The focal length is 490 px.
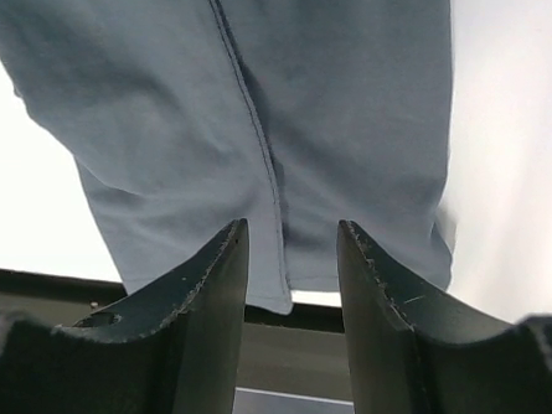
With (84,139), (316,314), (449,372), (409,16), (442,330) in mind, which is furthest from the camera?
(316,314)

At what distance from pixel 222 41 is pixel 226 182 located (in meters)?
0.074

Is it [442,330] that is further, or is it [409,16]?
[409,16]

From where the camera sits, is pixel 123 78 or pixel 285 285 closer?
pixel 123 78

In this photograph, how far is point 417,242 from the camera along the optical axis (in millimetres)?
249

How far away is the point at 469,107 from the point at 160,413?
189mm

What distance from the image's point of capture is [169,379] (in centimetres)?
7.1

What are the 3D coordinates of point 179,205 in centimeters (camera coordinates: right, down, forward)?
(-5.3, -0.2, 25.6)

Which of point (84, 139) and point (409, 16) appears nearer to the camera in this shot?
point (409, 16)

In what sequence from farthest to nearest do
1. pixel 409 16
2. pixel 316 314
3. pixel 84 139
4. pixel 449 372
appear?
pixel 316 314 > pixel 84 139 > pixel 409 16 > pixel 449 372

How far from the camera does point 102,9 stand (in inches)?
7.80

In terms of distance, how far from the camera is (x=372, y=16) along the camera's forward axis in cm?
17.7

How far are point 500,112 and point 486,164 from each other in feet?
0.102

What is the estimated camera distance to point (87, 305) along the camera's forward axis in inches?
13.86

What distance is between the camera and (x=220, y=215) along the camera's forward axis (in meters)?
0.255

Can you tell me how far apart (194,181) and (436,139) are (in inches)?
4.62

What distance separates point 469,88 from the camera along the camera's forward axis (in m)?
0.203

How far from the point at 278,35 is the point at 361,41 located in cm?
3.3

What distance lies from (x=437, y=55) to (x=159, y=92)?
121 mm

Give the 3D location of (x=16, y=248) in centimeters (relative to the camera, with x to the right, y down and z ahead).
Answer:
(-18.1, 2.8, 33.4)

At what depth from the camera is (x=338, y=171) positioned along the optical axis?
0.737 ft

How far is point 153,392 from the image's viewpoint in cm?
6.5

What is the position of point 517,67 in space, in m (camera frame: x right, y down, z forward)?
(0.101, -0.059, 0.194)
